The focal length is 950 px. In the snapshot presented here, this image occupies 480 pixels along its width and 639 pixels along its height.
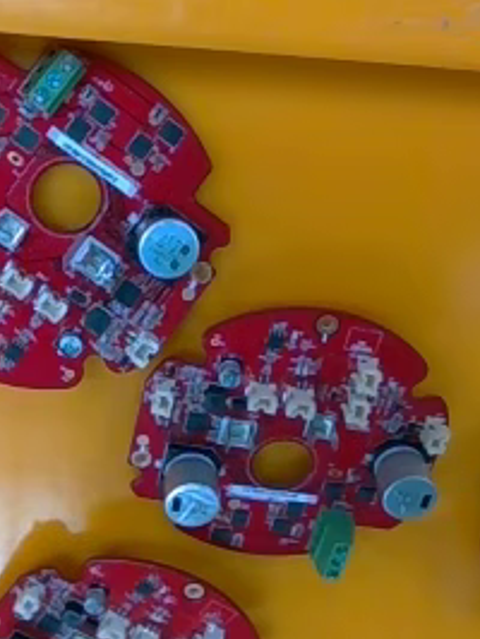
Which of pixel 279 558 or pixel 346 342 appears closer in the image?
pixel 346 342

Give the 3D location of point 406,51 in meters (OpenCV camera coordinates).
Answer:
(0.034, -0.054, 0.190)

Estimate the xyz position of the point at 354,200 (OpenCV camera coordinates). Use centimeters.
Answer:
(3.2, -3.4, 26.7)

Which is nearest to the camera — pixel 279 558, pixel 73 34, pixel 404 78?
pixel 73 34

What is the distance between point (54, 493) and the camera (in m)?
0.290

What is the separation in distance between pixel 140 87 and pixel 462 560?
0.186 meters

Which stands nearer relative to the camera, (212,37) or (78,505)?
(212,37)

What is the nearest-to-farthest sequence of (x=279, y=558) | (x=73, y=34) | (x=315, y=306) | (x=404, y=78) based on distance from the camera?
1. (x=73, y=34)
2. (x=404, y=78)
3. (x=315, y=306)
4. (x=279, y=558)

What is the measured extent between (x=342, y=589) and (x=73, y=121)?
0.176 metres

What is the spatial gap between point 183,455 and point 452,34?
14.5cm

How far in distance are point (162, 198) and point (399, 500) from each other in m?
0.112

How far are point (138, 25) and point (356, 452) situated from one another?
0.153 m

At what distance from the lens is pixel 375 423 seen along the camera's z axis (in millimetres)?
282

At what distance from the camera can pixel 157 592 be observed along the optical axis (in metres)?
0.291

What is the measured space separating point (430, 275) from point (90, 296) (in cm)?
9.9

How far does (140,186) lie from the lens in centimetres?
25.3

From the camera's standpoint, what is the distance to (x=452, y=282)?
280mm

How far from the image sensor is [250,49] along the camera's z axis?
0.186 metres

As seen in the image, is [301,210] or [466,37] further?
[301,210]

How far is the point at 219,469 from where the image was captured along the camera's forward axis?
284 millimetres

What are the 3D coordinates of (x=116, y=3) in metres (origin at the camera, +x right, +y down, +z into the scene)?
(-0.024, -0.061, 0.179)

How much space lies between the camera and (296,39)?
0.186 metres

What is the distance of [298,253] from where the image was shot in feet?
0.887
